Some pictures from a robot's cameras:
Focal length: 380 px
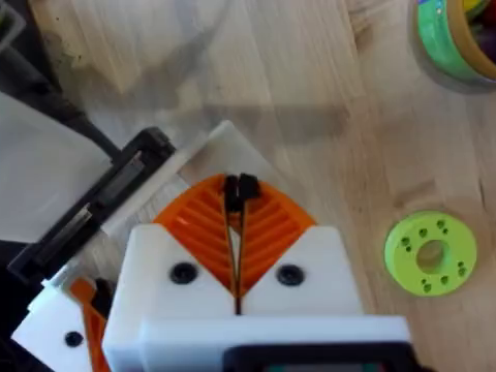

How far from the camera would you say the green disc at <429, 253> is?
Depth: 40.8 cm.

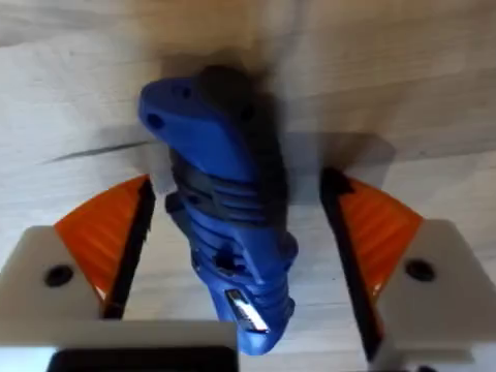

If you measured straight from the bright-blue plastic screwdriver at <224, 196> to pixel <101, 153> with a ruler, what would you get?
approx 6.8 cm

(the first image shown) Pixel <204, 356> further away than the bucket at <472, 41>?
No.

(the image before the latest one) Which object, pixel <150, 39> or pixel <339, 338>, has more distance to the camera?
Pixel <150, 39>, it's more distant.

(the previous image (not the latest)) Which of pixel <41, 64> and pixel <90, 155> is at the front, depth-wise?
Pixel <90, 155> is closer.

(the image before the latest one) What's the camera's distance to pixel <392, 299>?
Roughly 41.9 cm.

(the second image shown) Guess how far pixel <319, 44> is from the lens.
13.7 cm, roughly.

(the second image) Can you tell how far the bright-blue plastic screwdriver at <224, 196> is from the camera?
Estimated at 16.6 cm.

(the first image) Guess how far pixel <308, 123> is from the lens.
Close to 38.5 cm.

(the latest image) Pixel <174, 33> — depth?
About 13.4 cm.

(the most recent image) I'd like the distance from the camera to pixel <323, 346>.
It's 31.6 cm away.

